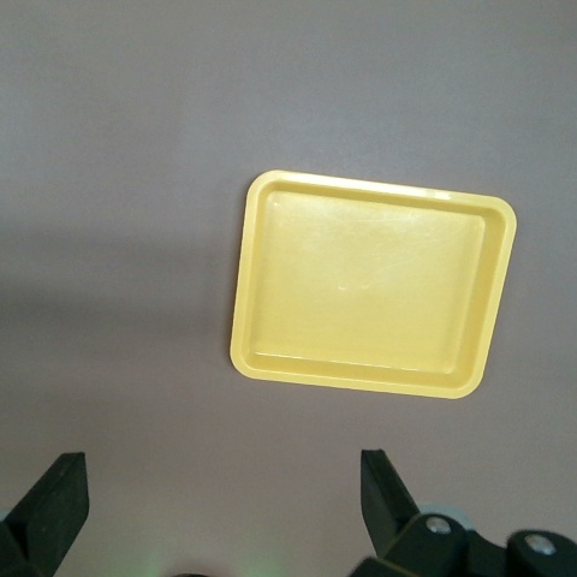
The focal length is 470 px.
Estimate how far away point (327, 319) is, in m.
0.615
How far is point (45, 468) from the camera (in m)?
0.654
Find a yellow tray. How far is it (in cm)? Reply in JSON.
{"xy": [370, 281], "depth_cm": 60.5}
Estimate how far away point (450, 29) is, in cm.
54.4
